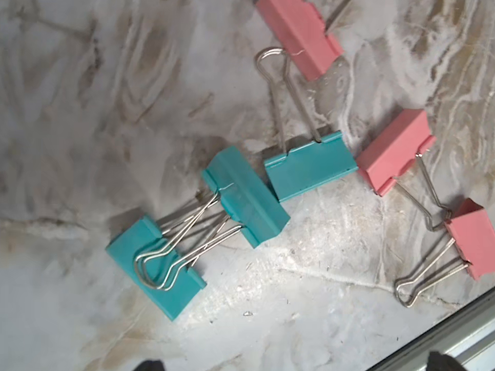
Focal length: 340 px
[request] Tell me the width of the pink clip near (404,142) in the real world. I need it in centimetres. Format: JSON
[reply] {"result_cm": 2.8}
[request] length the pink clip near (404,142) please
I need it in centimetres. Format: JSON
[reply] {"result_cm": 5.2}
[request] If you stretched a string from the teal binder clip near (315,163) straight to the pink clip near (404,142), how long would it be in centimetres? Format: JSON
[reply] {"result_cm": 5.7}
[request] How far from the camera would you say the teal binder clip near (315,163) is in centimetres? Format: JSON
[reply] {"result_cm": 20.2}
